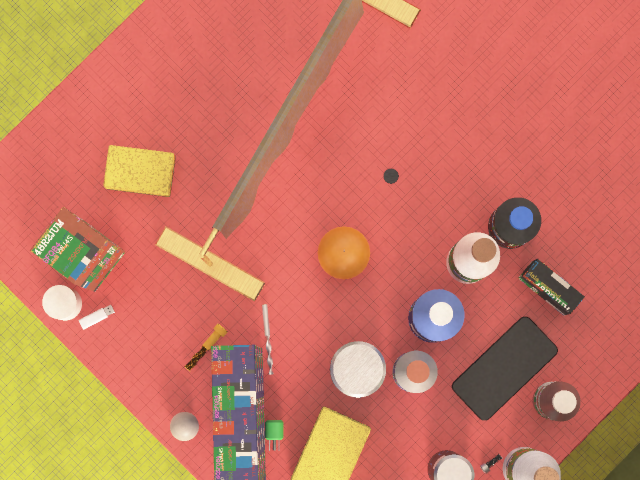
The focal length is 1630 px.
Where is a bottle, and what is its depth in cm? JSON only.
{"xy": [436, 316], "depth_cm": 210.5}
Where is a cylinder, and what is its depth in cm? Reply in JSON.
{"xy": [62, 302], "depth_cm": 221.9}
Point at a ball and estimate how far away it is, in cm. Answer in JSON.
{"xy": [184, 426], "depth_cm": 221.8}
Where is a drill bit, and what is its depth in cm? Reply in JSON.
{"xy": [267, 336], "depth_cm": 226.2}
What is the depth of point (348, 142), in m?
2.290
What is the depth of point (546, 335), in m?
2.261
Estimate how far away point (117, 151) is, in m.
2.263
